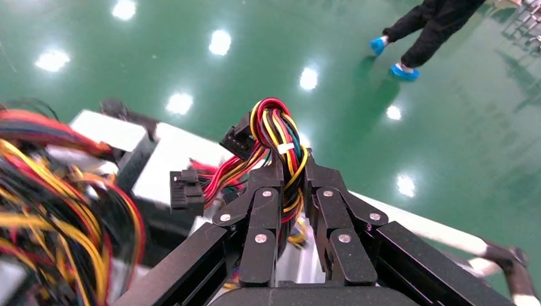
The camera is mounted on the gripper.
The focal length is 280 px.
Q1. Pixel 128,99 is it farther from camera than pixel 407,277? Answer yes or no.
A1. yes

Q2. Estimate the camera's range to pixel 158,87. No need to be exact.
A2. 1.56 m

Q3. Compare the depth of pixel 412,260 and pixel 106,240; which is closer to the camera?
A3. pixel 412,260

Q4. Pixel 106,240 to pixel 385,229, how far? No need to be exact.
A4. 0.15 m

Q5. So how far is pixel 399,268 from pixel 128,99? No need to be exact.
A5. 1.60 m

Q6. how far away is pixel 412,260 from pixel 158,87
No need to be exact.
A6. 1.66 m

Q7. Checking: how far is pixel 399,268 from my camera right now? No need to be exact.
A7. 0.09 m

